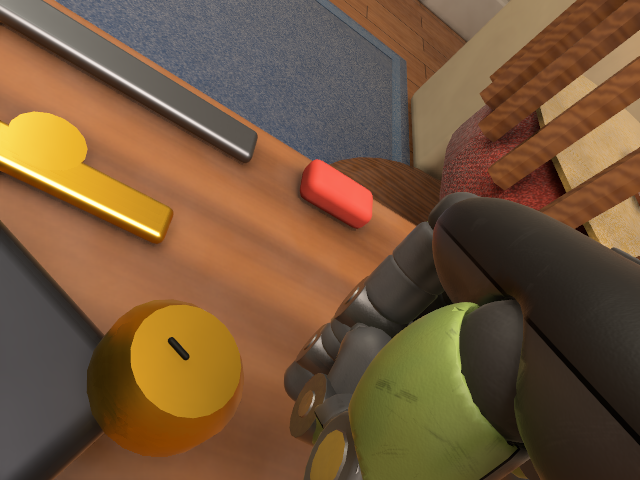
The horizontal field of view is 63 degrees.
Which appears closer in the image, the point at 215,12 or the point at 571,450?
the point at 571,450

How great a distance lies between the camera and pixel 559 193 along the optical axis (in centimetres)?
90.4

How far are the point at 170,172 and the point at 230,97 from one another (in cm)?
140.0

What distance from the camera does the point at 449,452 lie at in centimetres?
8.6

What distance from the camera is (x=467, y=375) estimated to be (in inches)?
3.38

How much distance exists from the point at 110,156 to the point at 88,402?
0.144 metres

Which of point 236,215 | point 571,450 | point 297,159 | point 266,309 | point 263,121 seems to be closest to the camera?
point 571,450

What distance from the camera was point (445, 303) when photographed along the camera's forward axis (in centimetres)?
15.7

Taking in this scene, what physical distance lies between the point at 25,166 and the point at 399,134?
201.7 cm

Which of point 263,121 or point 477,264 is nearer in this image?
point 477,264

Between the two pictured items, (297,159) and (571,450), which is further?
(297,159)

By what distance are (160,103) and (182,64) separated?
137.4cm

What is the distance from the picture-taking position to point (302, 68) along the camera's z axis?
1.946 m

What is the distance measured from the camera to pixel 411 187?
71.92 inches

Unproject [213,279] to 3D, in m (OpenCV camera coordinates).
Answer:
(-0.052, 0.019, 0.251)

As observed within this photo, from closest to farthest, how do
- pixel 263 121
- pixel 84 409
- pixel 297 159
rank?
pixel 84 409 → pixel 297 159 → pixel 263 121

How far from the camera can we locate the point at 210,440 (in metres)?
0.210

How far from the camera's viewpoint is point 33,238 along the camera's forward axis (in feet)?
0.684

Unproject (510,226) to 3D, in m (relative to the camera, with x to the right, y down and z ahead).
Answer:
(0.039, -0.003, 0.105)

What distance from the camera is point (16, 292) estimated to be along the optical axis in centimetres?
14.6

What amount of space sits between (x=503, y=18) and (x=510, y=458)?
220.5cm

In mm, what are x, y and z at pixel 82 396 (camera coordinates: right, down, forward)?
(-65, 43, 142)

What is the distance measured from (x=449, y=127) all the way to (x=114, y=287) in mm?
1877
